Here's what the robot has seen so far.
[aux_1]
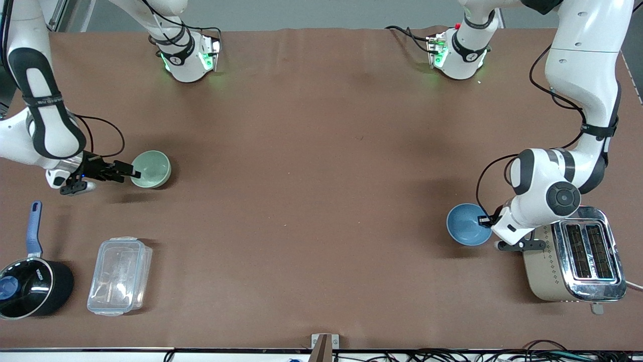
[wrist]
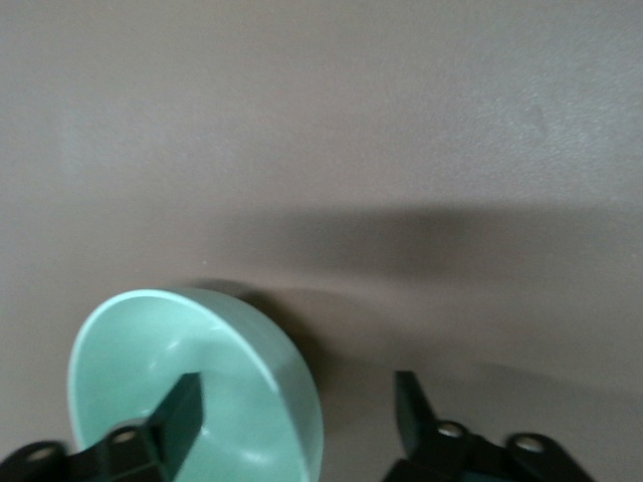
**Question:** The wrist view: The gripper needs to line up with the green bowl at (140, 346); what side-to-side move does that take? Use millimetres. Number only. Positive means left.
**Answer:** +90

